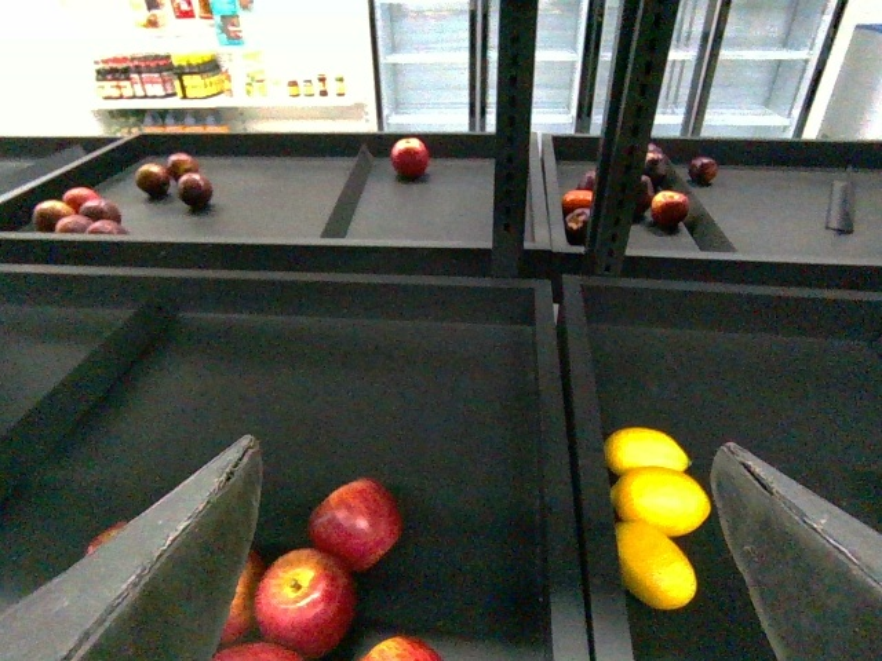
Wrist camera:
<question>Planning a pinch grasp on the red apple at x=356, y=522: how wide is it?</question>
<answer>79 mm</answer>
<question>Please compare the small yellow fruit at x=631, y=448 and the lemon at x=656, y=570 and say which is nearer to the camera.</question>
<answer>the lemon</answer>
